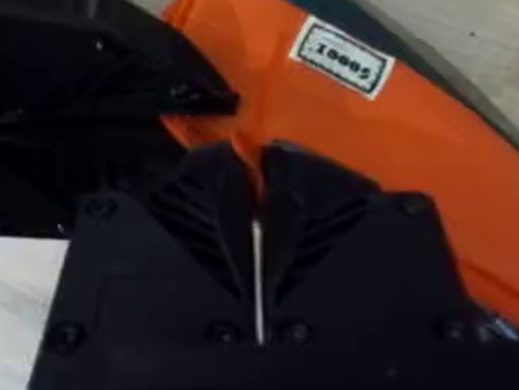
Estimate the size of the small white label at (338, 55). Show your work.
True size: about 3.7 cm
Opposite edges: (298, 34), (385, 80)
Size in the image = sqrt((385 - 298)^2 + (80 - 34)^2) = 98 px
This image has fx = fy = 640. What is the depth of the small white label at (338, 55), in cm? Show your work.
Distance = focal length * true size / size in the image = 640 * 3.7 / 98 = 24.2 cm
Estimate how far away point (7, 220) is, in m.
0.201
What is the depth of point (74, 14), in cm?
16.9
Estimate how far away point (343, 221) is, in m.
0.142
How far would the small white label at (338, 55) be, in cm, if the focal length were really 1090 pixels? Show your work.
Distance = focal length * true size / size in the image = 1090 * 3.7 / 98 = 41.2 cm
